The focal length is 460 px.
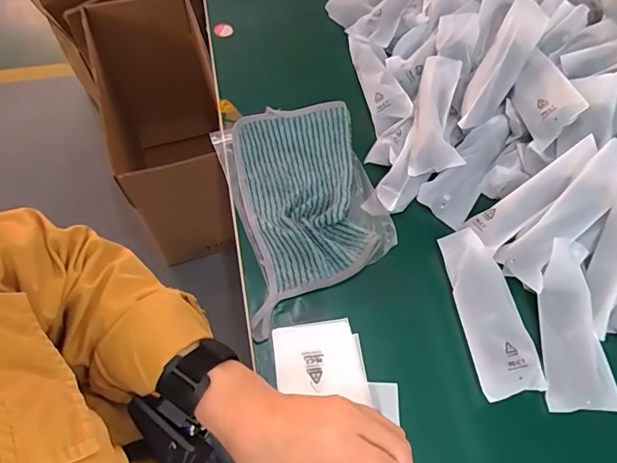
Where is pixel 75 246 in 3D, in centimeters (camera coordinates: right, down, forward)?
(-17.7, 1.1, 36.0)

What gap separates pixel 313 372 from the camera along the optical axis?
41.4cm

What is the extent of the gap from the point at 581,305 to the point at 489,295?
0.262 ft

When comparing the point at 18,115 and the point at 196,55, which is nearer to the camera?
the point at 196,55

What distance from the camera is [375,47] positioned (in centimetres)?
57.4

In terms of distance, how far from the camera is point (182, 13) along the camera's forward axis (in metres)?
1.180

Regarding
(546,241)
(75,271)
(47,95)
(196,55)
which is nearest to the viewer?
(75,271)

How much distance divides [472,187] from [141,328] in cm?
35.6

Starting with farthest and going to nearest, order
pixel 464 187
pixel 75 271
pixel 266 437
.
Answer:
pixel 464 187 → pixel 75 271 → pixel 266 437

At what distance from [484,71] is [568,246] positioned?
0.694ft

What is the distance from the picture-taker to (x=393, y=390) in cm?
40.6

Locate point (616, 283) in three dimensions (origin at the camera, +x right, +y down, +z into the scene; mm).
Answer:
(280, 47, 406)

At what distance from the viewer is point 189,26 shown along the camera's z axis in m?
1.193

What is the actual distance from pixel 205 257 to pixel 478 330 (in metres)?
0.958

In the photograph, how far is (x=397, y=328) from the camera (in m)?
0.430

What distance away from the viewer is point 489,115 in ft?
1.657

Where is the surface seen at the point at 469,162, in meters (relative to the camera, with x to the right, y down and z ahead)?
(0.174, -0.074, 0.488)

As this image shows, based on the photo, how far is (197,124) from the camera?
56.41 inches

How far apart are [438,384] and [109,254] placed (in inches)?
11.76

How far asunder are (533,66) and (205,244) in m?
0.941

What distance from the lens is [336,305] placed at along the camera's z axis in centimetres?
44.5

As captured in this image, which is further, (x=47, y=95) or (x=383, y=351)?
(x=47, y=95)

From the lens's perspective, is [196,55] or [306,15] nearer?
[306,15]
